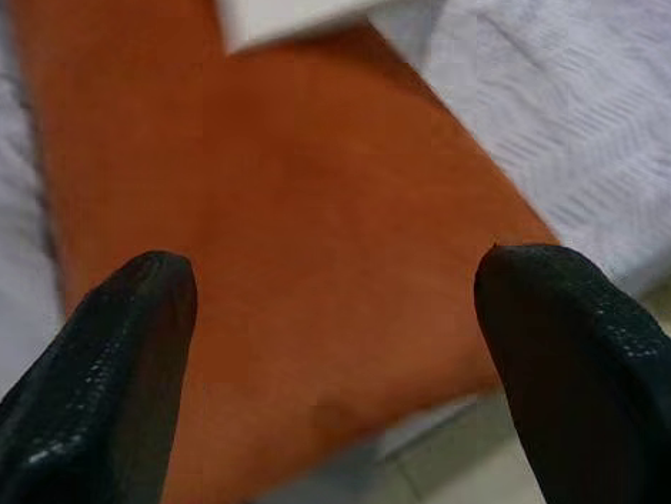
1. Distance of the spot at pixel (46, 79) from the lens?
279 mm from the camera.
2. Does the camera see the spot at pixel (610, 219) at a greater distance than the spot at pixel (52, 123)?
Yes.
3. For the spot at pixel (149, 94) and the spot at pixel (59, 37), which is farther from the camera?
It's the spot at pixel (59, 37).
4. Could you estimate how far the spot at pixel (287, 27) is from the camera?
It's about 258 mm away.
5. how far away is the spot at pixel (46, 79) from the spot at pixel (52, 123)
I get 33 mm.
